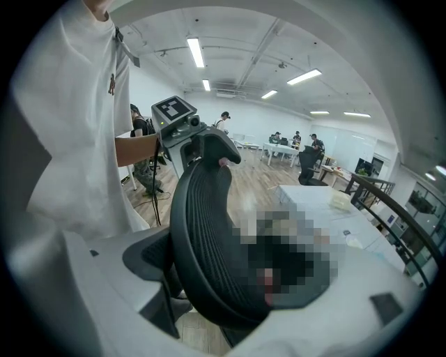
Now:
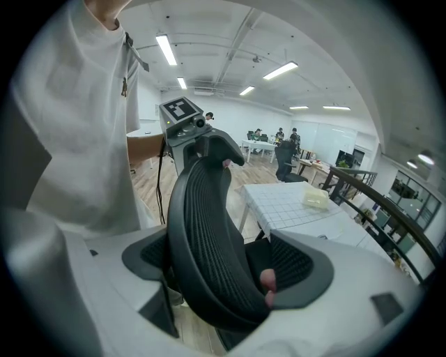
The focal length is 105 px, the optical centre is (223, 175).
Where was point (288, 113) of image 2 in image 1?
[308, 117]
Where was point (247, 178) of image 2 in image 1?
[268, 181]
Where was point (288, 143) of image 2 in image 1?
[310, 148]
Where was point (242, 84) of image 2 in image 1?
[264, 87]
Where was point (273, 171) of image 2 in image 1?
[294, 175]
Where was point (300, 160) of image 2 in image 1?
[322, 166]
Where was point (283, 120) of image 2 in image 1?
[303, 124]
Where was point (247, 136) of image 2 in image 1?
[268, 139]
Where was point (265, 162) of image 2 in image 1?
[285, 166]
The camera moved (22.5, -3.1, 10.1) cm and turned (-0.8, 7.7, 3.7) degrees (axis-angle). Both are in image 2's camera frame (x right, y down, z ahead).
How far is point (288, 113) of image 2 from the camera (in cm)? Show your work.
In image 1: (308, 117)
Lens distortion: too large to triangulate
Estimated depth ≈ 532.9 cm
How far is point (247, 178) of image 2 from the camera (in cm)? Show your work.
In image 1: (268, 181)
Lens distortion: small
With the camera's turn undone = (268, 181) rotated by (0.8, -7.7, -3.7) degrees = (252, 177)
Parallax in x = 252 − 247 = 5 px, too small to triangulate
Estimated depth ≈ 265.9 cm
